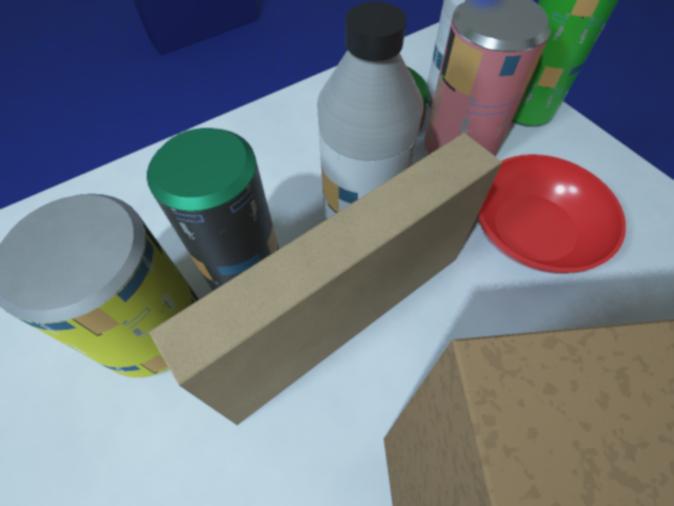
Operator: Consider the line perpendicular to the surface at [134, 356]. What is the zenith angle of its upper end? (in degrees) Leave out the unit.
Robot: 90
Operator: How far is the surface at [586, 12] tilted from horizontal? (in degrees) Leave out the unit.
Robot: 90
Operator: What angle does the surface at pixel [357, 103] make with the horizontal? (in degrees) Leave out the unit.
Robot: 60
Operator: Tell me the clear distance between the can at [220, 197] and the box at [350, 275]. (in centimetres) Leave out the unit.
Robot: 2.5
